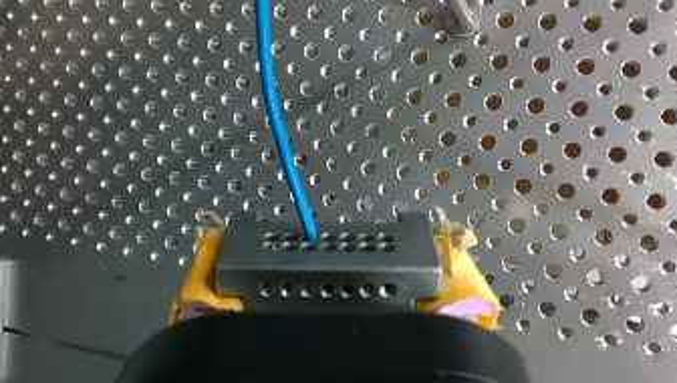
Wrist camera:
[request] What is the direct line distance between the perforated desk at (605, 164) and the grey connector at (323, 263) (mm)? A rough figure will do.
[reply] 225 millimeters
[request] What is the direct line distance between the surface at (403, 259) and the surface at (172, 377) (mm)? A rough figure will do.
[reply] 52 millimeters
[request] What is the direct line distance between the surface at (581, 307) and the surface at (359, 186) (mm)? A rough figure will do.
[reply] 128 millimeters
